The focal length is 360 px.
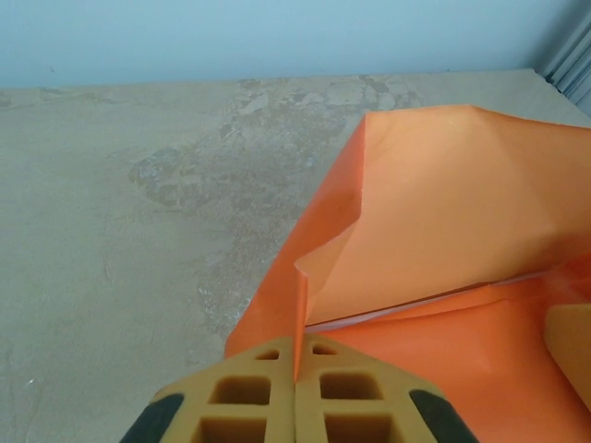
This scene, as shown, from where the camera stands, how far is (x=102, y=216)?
11.82 inches

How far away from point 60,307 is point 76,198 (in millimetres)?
100

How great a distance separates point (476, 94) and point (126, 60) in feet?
1.612

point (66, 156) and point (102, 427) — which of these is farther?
point (66, 156)

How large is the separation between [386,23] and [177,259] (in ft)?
1.492

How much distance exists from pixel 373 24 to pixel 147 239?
438 millimetres

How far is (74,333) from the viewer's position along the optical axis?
241mm

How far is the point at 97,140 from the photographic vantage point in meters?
0.351

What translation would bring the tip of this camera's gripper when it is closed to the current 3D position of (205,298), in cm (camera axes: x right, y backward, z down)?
(-6.6, -17.9, 2.6)

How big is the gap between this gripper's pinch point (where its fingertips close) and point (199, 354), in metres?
0.176

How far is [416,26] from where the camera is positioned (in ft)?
1.775

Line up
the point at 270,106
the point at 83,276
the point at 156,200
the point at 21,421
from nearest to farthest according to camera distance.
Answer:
the point at 21,421
the point at 83,276
the point at 156,200
the point at 270,106

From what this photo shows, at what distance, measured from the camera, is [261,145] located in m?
0.386

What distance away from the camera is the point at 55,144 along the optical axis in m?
0.339

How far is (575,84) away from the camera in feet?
2.083

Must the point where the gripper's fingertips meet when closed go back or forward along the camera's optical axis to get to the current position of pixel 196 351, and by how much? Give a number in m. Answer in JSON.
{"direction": "forward", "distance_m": 0.155}

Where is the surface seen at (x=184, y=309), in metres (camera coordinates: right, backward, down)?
(-0.079, -0.264, 0.067)

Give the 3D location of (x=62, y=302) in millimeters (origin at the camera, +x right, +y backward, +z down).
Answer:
(-163, -253, 59)

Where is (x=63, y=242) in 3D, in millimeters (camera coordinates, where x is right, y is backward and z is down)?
(-180, -280, 18)

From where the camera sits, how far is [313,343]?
0.084m

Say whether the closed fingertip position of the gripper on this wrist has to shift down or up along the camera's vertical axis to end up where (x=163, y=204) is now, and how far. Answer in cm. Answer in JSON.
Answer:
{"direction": "up", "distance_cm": 4.7}

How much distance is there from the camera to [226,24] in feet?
1.460

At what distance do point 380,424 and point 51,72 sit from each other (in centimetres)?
51.7

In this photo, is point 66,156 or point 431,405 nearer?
point 431,405

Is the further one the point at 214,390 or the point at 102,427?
the point at 102,427

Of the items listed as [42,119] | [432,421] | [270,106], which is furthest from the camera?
[270,106]
